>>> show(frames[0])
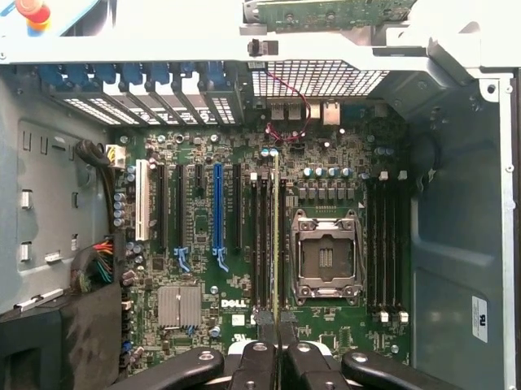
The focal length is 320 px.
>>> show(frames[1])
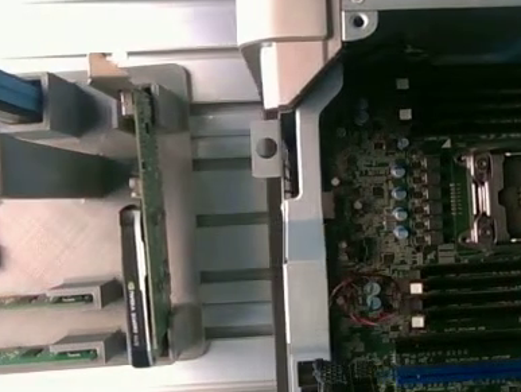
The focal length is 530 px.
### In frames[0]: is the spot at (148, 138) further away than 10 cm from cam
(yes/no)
Yes

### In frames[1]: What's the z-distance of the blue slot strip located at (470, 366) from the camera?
34.7 cm

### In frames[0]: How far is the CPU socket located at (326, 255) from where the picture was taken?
34.4 cm

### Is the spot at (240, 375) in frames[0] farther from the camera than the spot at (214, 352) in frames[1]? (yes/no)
No

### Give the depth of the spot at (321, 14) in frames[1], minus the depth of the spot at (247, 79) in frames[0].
-6.2 cm

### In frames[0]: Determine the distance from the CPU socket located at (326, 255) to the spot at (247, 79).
19.6 cm

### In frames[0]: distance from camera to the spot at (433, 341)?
29.8 cm

